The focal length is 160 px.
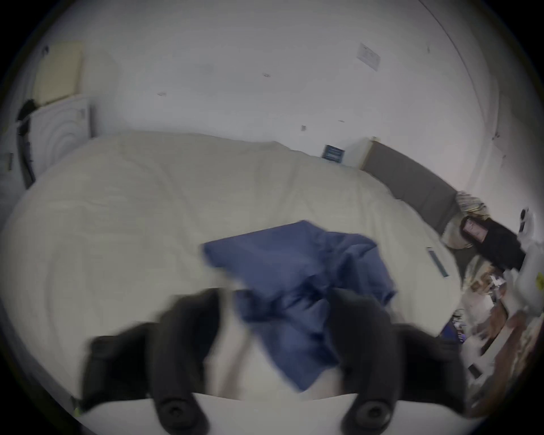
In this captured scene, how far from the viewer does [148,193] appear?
0.31 meters

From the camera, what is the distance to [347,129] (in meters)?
1.04

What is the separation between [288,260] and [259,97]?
1.01 meters

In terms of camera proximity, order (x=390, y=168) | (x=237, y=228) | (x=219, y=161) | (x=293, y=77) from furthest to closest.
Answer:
1. (x=390, y=168)
2. (x=293, y=77)
3. (x=219, y=161)
4. (x=237, y=228)

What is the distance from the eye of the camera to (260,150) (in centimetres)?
77.7

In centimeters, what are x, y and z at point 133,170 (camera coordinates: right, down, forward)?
(-41.4, -14.1, 35.2)

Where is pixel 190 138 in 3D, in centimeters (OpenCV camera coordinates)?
(-42.3, -41.2, 70.1)

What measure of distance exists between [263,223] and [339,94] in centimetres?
113.8

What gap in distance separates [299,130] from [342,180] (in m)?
0.52

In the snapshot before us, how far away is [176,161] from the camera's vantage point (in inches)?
18.05

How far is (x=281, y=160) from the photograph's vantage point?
28.71 inches

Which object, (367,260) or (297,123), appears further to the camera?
(297,123)

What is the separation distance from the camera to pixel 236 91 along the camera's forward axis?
77.6 cm

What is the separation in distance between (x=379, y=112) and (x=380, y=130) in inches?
6.24

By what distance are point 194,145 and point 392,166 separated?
1.20 m

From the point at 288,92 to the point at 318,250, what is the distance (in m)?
1.03

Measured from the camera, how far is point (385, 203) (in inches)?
27.42

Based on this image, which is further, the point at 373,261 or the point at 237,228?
the point at 237,228

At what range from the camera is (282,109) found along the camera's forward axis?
0.90 m

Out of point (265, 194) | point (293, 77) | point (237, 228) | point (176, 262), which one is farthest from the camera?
point (293, 77)

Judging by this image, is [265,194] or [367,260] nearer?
[367,260]

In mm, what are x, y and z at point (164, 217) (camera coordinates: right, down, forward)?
(-215, -1, 278)

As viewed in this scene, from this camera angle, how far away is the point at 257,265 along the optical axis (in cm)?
22.8
